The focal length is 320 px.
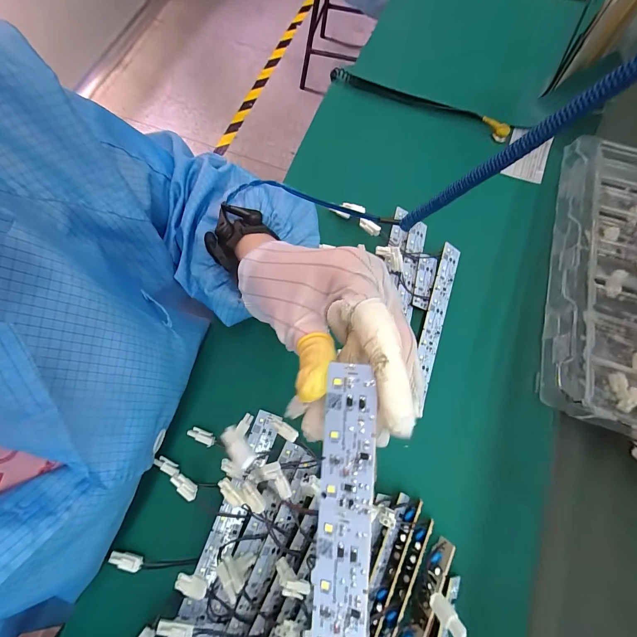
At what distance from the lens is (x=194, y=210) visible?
11.93 inches

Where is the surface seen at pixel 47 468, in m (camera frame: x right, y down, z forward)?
(-0.158, 0.088, 0.187)

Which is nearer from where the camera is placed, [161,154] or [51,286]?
[51,286]

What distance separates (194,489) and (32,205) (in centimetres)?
23.9

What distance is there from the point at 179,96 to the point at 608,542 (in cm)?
211.6

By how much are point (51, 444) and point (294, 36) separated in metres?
2.151

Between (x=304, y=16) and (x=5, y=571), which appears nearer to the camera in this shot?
(x=5, y=571)

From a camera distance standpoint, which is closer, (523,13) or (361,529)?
(361,529)

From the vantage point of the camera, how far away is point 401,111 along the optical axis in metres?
0.457

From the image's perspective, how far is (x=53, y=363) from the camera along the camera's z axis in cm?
18.0

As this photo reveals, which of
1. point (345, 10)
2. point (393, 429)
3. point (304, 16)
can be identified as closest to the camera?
point (393, 429)

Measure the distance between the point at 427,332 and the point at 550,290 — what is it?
118 millimetres

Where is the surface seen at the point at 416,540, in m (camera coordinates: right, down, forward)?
(0.085, 0.191, 0.277)

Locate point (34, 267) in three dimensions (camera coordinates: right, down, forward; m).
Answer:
(-0.151, -0.027, 0.171)

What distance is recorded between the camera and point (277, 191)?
287mm

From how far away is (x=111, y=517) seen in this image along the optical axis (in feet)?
0.718

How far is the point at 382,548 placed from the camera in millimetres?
268

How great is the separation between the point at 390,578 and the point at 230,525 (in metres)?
0.143

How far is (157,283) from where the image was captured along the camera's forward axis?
308mm

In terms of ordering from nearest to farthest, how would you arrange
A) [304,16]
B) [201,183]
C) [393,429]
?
[393,429]
[201,183]
[304,16]

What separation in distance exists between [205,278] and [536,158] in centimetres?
44.4

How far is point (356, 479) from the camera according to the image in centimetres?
14.1

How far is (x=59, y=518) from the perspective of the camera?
175mm
